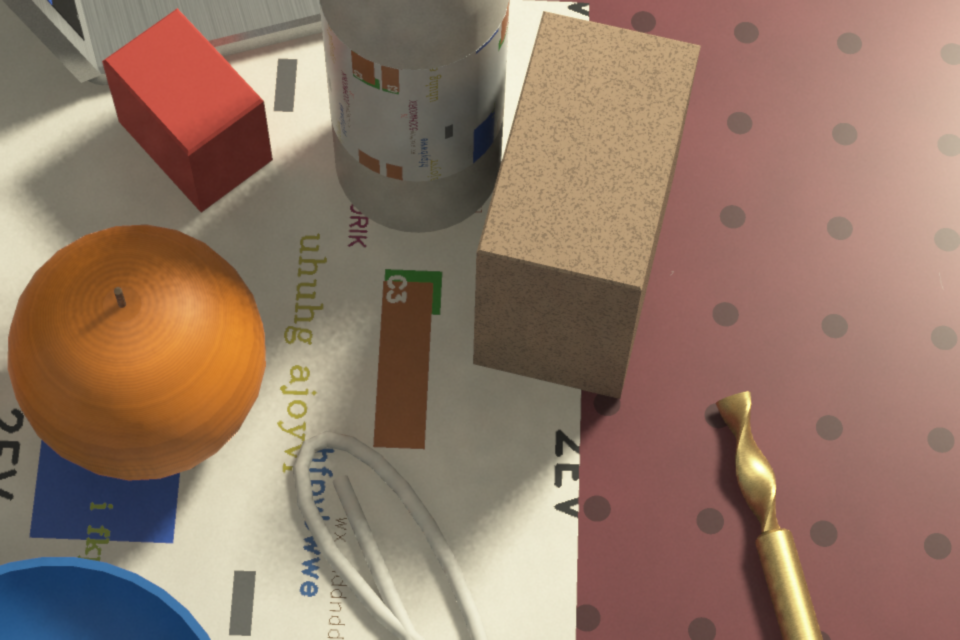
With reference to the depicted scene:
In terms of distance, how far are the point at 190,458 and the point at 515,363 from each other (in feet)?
0.388

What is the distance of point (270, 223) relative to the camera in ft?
2.610

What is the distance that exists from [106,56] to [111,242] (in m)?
0.119

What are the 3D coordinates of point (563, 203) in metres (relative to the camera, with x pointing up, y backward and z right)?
(0.036, -0.698, 0.026)

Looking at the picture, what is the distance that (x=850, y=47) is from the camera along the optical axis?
2.717 ft

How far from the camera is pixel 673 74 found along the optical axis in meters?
0.717

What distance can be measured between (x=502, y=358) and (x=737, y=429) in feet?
0.272

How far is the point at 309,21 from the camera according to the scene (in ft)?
2.679

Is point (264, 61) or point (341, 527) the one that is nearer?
point (341, 527)

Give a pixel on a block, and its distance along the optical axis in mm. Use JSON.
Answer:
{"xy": [189, 109], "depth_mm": 762}

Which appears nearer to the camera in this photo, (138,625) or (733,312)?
(138,625)

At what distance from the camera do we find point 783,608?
73.1cm

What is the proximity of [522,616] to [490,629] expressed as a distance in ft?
0.038

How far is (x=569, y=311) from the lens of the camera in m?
0.714

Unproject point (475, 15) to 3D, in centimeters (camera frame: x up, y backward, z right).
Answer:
(9.1, -67.3, -0.1)

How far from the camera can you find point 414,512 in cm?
74.8

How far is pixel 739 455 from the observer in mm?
752

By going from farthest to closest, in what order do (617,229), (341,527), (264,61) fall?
(264,61) > (341,527) > (617,229)
